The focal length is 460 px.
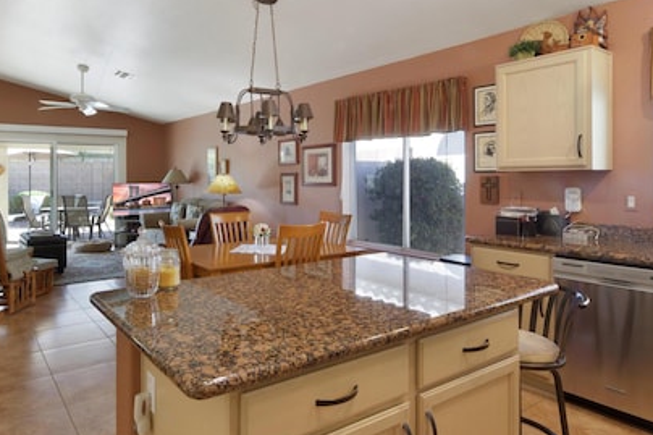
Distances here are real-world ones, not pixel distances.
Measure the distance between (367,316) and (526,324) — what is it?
1945 mm

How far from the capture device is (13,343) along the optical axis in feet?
11.4

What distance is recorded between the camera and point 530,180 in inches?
136

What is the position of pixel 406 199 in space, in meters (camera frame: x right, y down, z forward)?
(0.75, -0.19, 4.50)

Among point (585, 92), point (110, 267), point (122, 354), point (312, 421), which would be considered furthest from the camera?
point (110, 267)

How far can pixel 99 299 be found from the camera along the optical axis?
4.64 ft

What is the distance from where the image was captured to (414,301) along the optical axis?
57.3 inches

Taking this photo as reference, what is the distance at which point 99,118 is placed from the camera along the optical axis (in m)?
8.40

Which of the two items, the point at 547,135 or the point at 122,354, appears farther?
the point at 547,135

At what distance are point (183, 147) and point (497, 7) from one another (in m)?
6.68

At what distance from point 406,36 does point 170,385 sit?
3.45 meters

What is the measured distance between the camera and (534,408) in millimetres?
2823

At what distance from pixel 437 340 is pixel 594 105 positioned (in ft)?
7.27

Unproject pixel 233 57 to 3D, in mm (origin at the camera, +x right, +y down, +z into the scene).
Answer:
(-1012, -1730, 4695)

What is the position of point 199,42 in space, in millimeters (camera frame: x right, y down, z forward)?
(-1313, -1801, 4436)

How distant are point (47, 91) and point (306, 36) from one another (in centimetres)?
626

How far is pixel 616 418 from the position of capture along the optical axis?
2.72 m

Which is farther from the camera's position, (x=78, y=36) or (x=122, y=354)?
(x=78, y=36)

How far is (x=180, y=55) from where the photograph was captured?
491cm

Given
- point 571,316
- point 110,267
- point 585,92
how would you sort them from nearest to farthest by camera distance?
point 571,316 < point 585,92 < point 110,267

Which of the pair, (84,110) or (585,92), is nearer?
(585,92)

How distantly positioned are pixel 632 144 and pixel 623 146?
0.05 metres

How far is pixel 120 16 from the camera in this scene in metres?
3.97
